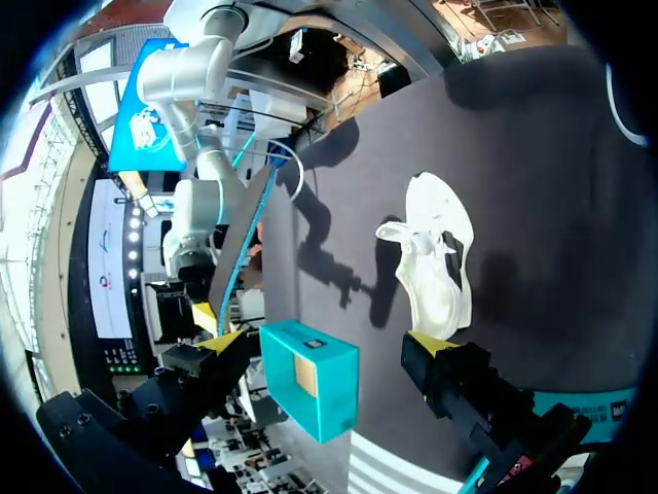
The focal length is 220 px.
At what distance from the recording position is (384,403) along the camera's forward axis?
0.454 m

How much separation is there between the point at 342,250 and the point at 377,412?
1.533ft

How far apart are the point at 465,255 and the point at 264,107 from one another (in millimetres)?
2085

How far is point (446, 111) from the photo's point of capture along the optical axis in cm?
32.2

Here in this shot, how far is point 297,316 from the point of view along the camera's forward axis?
78.7 centimetres

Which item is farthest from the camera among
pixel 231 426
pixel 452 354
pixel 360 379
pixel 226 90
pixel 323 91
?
pixel 231 426

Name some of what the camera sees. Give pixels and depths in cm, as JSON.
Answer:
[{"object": "teal box", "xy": [307, 381], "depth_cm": 73.7}, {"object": "shoe", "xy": [438, 268], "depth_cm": 27.2}]

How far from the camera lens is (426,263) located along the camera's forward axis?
291mm

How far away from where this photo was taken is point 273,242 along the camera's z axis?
37.31 inches

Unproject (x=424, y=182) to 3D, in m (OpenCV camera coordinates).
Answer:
(0.166, -0.119, 0.332)

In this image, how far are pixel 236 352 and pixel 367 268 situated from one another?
1.473ft

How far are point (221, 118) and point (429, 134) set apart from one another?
152.38 inches

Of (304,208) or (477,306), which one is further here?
(304,208)

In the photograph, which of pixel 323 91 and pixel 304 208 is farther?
pixel 323 91

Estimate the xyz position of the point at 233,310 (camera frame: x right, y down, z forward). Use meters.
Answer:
(-1.095, 0.684, 2.342)

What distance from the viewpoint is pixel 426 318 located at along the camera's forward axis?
0.996 feet

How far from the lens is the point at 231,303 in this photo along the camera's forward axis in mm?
2361

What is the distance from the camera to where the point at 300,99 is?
1.649 m
